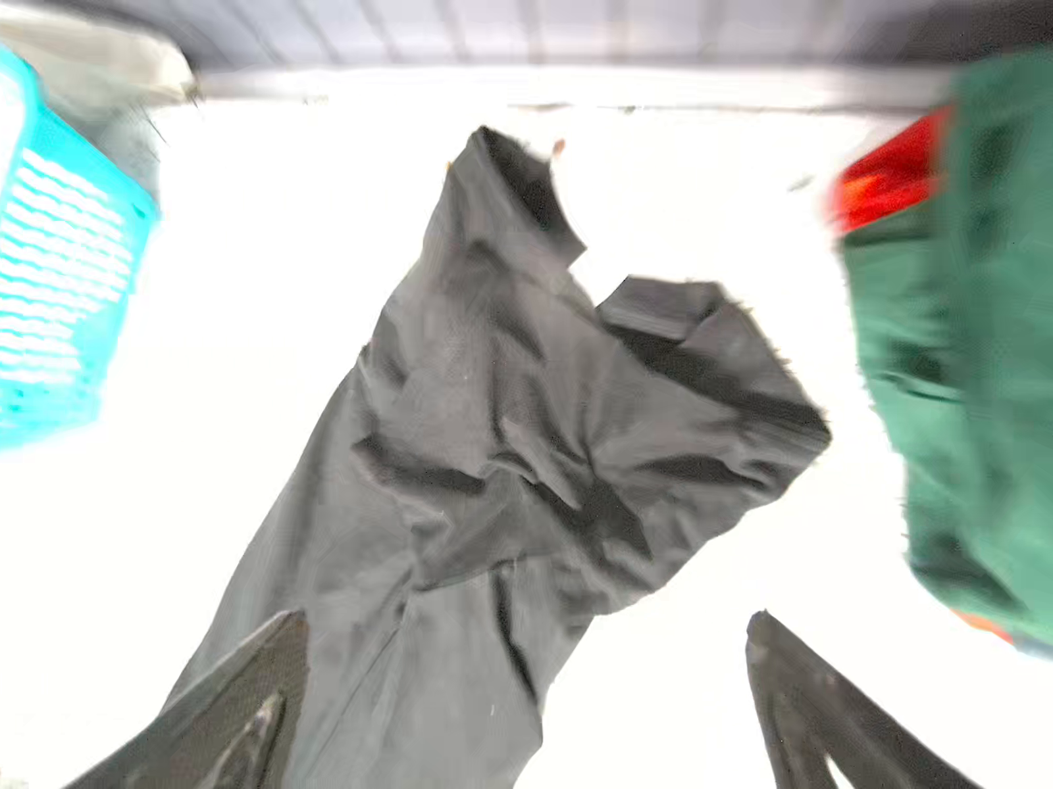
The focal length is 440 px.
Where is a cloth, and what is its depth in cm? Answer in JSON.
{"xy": [1017, 283], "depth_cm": 16.6}
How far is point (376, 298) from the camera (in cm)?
31.3
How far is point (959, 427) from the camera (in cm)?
17.8
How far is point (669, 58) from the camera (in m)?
0.292
